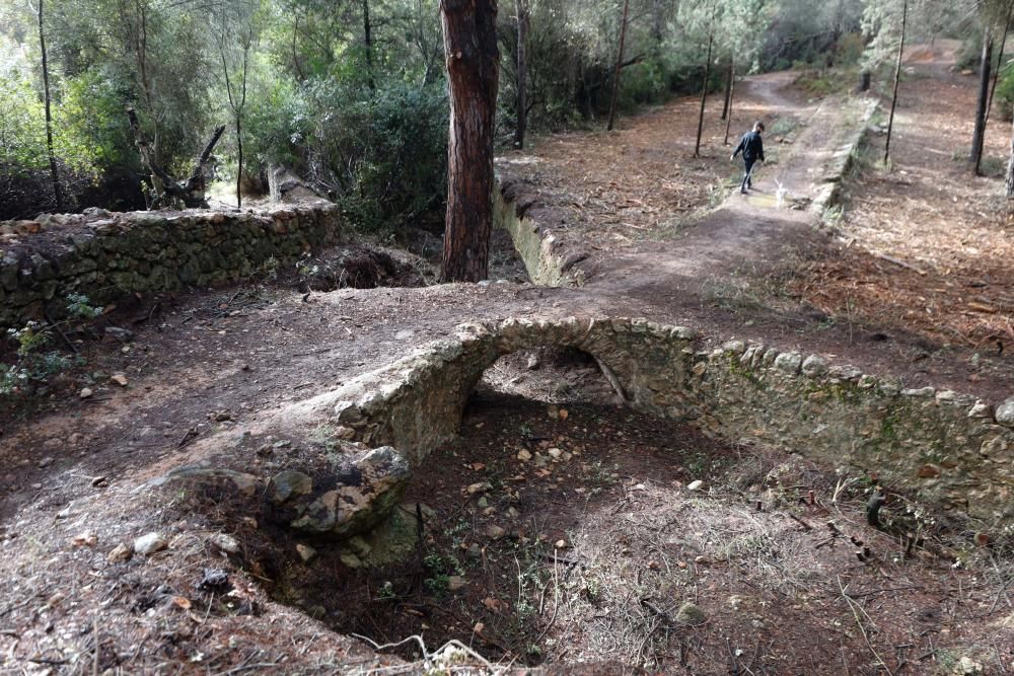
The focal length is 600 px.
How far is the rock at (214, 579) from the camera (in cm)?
330.1
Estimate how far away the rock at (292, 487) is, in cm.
425.4
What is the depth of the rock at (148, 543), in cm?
344.1
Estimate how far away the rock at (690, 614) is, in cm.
472.7
